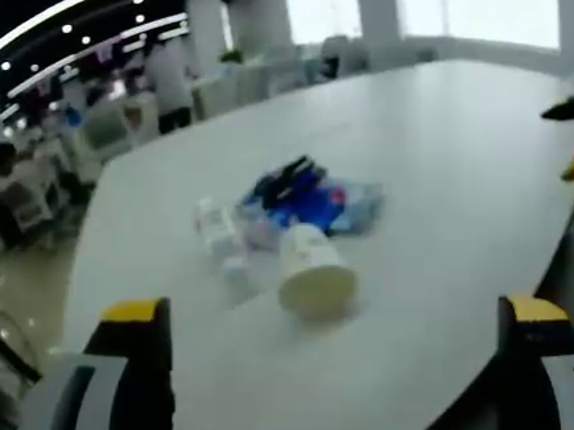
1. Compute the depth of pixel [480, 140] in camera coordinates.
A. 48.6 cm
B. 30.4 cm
A. 48.6 cm
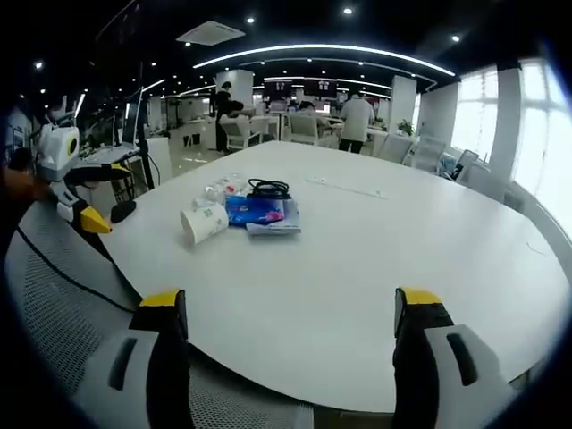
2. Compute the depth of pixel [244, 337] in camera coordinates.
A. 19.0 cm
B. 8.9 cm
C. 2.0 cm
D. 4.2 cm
A. 19.0 cm
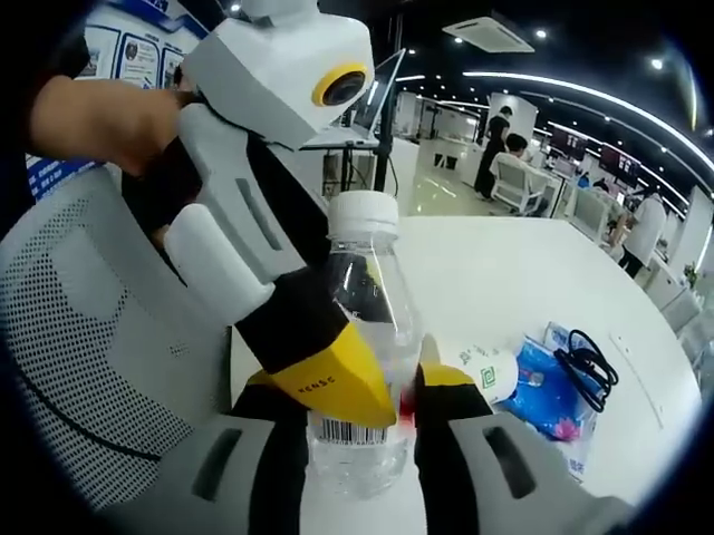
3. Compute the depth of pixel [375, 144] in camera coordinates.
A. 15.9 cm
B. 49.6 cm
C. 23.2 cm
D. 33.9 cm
B. 49.6 cm
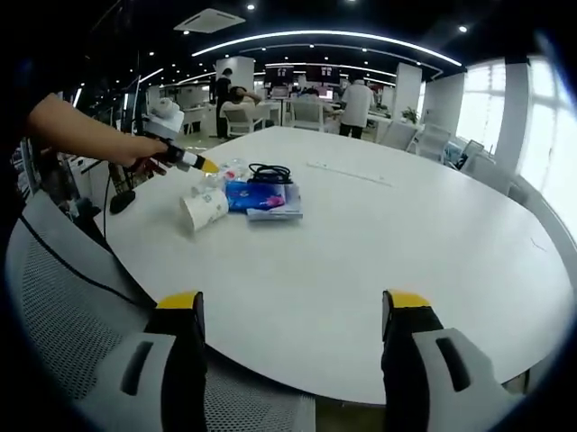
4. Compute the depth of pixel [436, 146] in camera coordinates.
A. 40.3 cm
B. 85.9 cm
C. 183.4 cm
C. 183.4 cm
